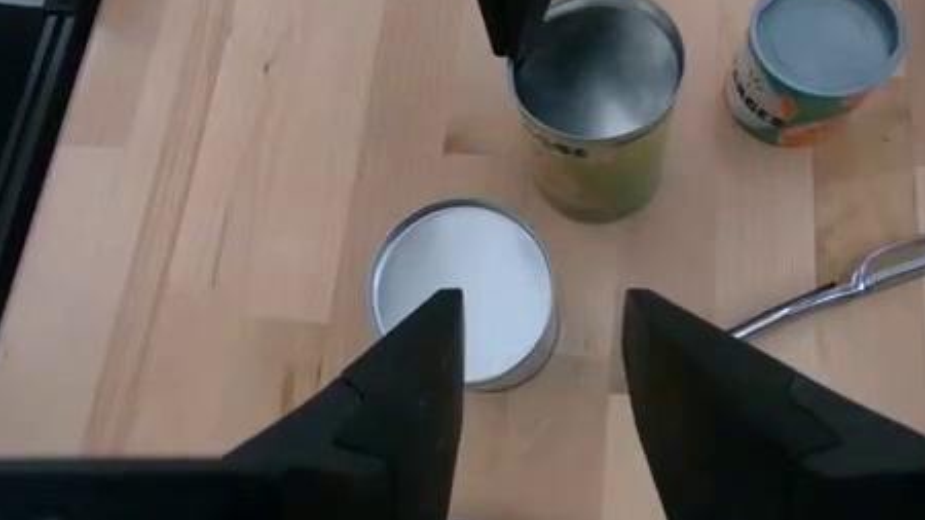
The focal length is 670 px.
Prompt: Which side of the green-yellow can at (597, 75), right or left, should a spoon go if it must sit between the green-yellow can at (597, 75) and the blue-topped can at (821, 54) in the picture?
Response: Right.

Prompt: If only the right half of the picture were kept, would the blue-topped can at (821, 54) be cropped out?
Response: No.

